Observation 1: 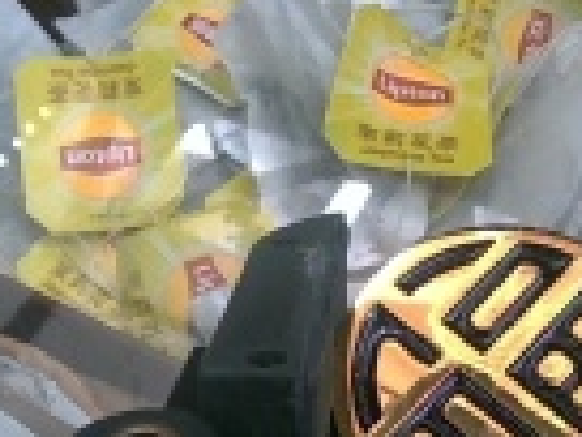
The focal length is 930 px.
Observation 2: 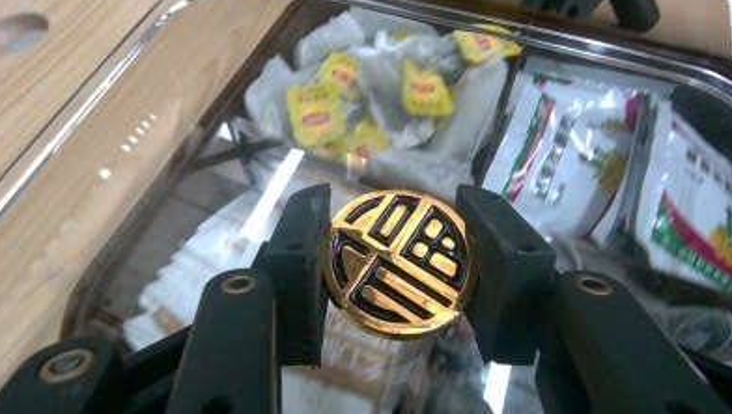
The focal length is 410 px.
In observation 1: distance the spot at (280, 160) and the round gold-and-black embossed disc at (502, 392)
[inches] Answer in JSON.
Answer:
{"answer_in": 3.5}
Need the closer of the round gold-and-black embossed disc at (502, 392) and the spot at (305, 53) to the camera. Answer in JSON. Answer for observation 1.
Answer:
{"answer": "round gold-and-black embossed disc at (502, 392)"}
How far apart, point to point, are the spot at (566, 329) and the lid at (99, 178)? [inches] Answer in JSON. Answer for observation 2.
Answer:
{"answer_in": 10.5}
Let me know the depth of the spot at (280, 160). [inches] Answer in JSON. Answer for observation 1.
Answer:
{"answer_in": 6.4}
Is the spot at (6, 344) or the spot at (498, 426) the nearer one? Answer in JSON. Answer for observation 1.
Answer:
{"answer": "spot at (498, 426)"}
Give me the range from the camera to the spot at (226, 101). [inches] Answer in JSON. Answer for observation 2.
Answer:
{"answer_in": 7.5}
